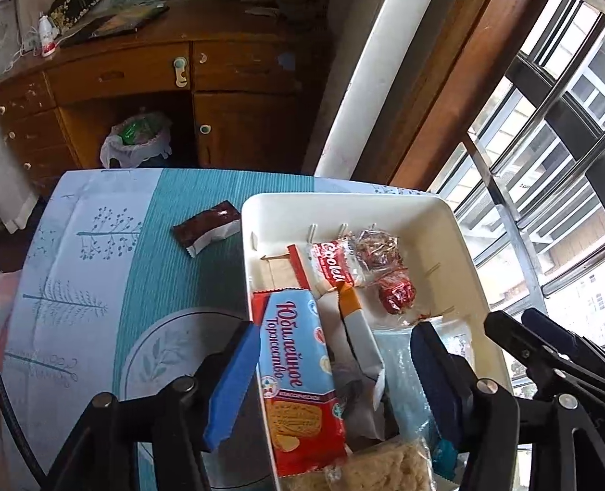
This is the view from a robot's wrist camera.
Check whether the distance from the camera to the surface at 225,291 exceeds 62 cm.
no

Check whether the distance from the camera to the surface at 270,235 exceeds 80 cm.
no

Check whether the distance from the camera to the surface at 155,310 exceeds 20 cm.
yes

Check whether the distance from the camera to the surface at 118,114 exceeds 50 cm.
yes

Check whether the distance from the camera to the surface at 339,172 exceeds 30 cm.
yes

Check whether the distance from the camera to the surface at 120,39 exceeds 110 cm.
no

